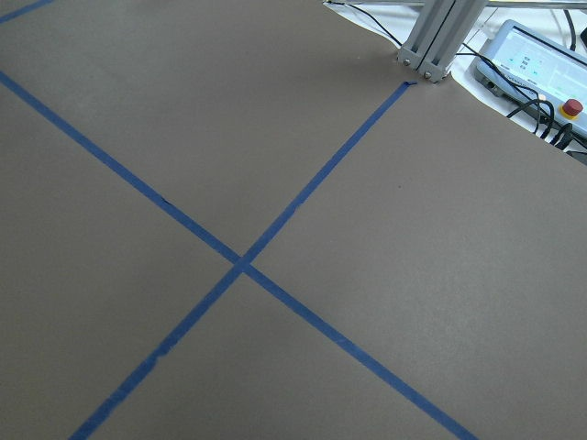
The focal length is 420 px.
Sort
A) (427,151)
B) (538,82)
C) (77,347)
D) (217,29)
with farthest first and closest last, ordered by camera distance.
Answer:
(538,82)
(217,29)
(427,151)
(77,347)

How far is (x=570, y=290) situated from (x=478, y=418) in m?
0.184

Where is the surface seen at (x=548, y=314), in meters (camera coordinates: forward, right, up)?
(0.416, 0.249, -0.095)

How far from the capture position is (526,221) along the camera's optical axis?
0.475 m

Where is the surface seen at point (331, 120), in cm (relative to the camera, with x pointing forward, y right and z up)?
(49.7, 4.3, 11.5)

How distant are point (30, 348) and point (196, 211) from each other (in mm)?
169

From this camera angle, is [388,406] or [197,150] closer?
[388,406]

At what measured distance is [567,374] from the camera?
386 millimetres

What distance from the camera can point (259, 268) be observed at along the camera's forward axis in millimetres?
380

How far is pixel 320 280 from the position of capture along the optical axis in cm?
38.6

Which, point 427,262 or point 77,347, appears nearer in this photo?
point 77,347

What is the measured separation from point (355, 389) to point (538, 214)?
0.306 metres

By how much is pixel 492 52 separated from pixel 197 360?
758 mm

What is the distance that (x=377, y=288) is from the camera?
393 mm

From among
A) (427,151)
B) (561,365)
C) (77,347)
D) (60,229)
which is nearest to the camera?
(77,347)

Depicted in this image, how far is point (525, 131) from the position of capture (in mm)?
556

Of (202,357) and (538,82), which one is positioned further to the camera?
(538,82)

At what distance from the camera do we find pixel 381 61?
1.882 ft

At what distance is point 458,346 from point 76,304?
12.77 inches

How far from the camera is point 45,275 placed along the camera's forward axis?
1.115ft

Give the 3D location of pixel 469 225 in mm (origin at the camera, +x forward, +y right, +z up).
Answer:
(455, 187, -8)

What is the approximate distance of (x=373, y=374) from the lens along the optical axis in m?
0.351

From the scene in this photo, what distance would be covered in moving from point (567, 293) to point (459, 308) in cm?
12.9
